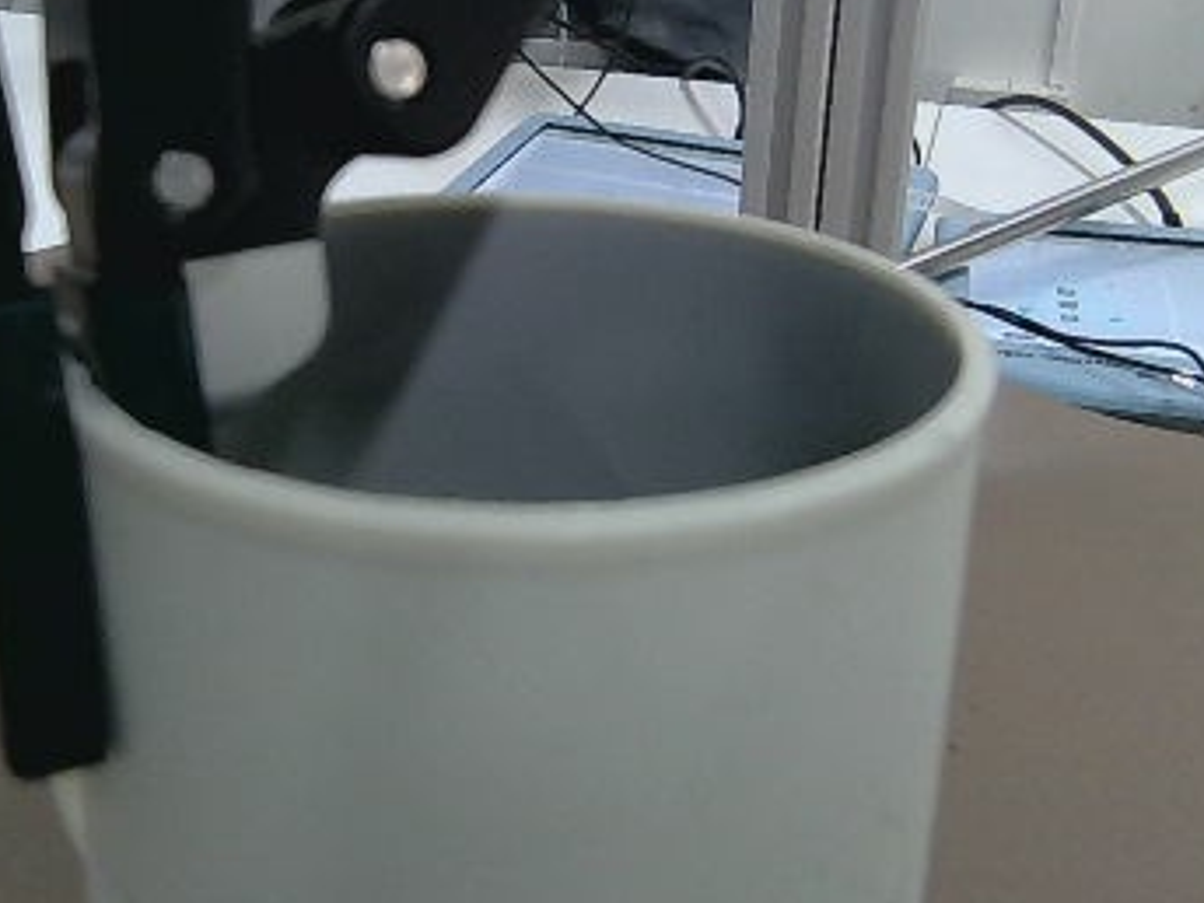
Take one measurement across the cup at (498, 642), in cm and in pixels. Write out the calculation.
Actual size ~ 7.1 cm
Endpoints: (110, 642), (953, 642)
Apparent size = 953 - 110 = 843 px
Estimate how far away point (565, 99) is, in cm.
131.9
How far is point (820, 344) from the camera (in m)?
0.180
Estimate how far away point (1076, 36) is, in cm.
243.3
